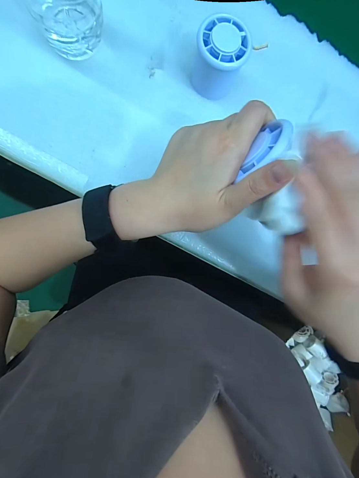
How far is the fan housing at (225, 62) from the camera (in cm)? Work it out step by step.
Edge pixels: (237, 19), (199, 94)
Actual size ≈ 9.3 cm
Apparent size = √((237 - 199)² + (94 - 19)²) = 84 px
Focal length ≈ 230 px
Distance from the camera = focal length · actual size / apparent size = 230 · 9.3 / 84 = 25.5 cm
